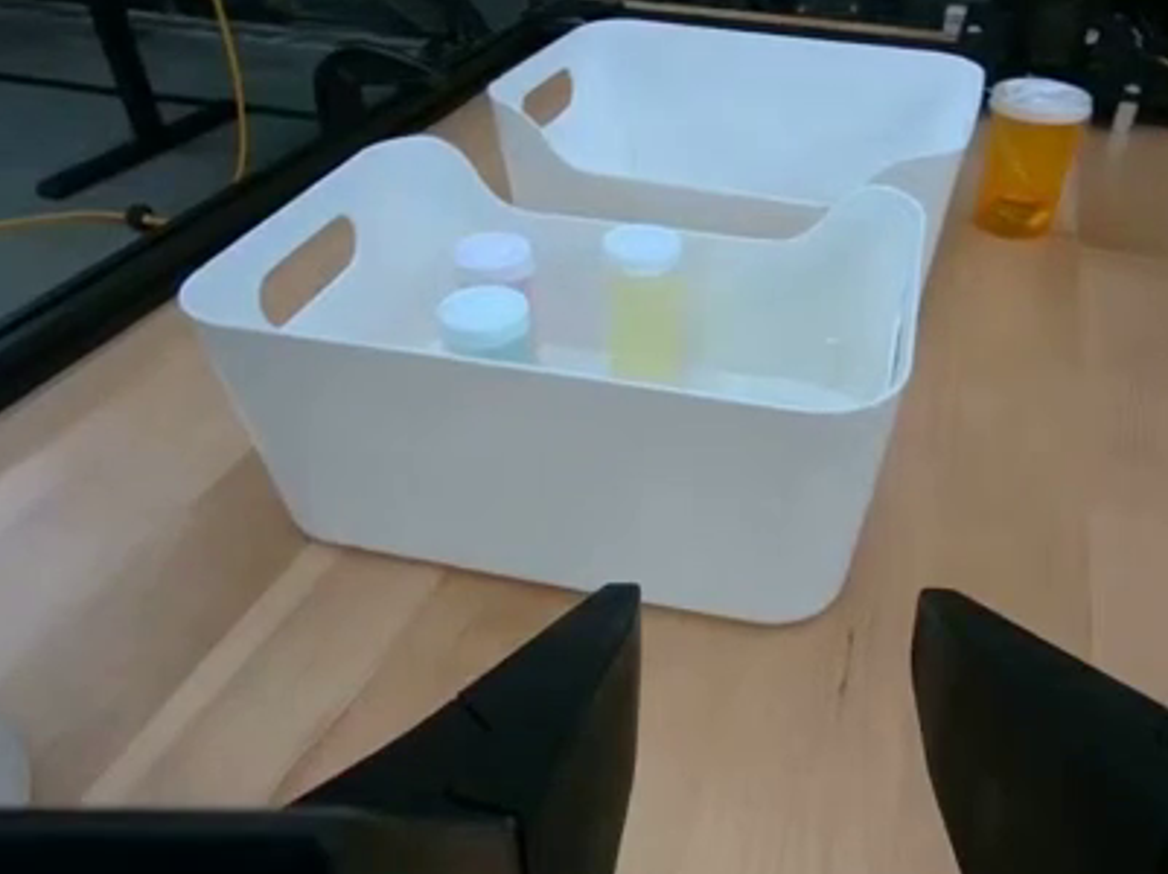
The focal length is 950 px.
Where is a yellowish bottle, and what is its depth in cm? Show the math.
Position in the image: (645, 284)
Edges: (608, 305), (681, 303)
Size in the image = sqrt((681 - 608)^2 + (305 - 303)^2) = 73 px
Physical size: about 2.5 cm
Depth = focal length * physical size / size in the image = 950 * 2.5 / 73 = 32.5 cm
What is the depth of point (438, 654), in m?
0.258
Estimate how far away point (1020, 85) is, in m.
0.451
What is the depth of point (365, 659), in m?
0.256
